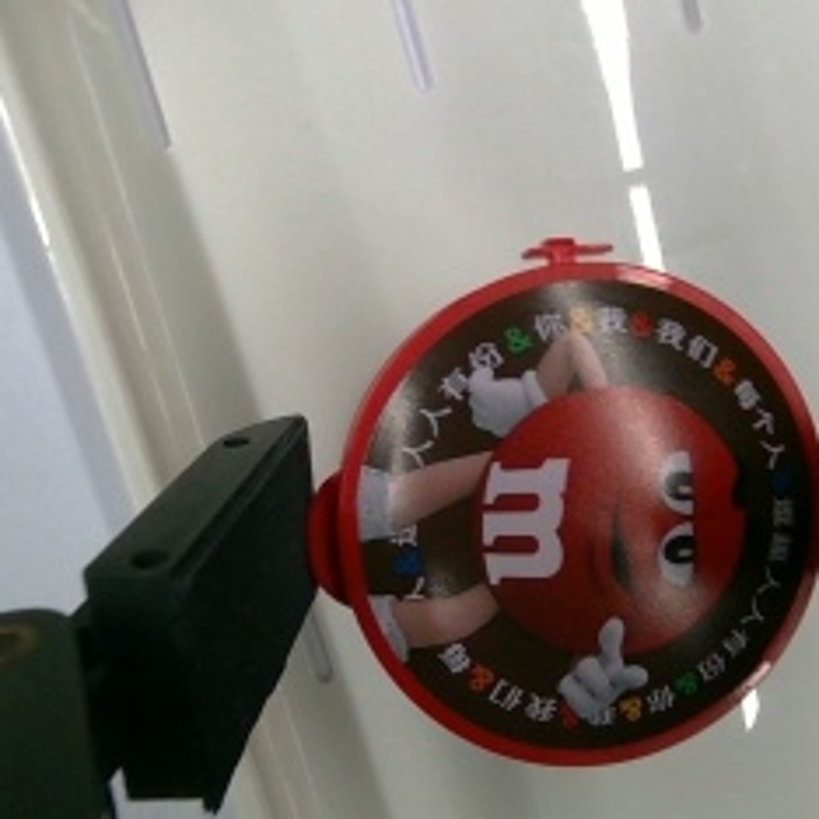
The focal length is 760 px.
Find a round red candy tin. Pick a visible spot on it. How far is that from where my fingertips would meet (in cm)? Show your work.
Where the fingertips would meet: at (576, 450), depth ≈ 11.2 cm
Round red candy tin: at (565, 509), depth ≈ 7.9 cm
Ahead = object depth - fingertip depth = 7.9 - 11.2 = -3.3 cm
Right of the fingertips ≈ -0.4 cm
Down from the fingertips ≈ 0.4 cm
Distance = √(ahead² + right² + down²) = √((-3.3)² + (-0.4)² + 0.4²) = 3.3 cm
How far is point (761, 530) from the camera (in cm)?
8.2
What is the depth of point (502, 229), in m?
0.17
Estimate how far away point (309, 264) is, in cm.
16.0
